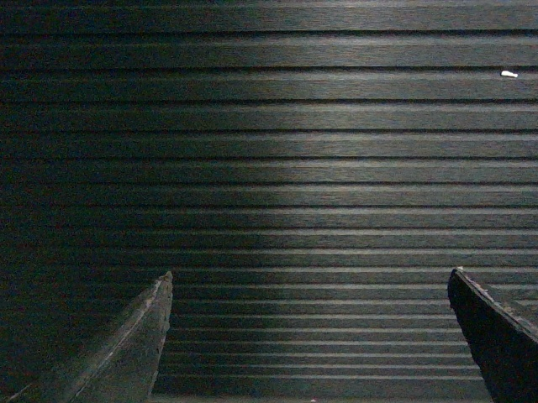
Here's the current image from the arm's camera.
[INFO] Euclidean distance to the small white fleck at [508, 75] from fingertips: 24.8 centimetres
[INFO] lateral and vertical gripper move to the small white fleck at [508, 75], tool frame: 15.8 centimetres right / 3.1 centimetres up
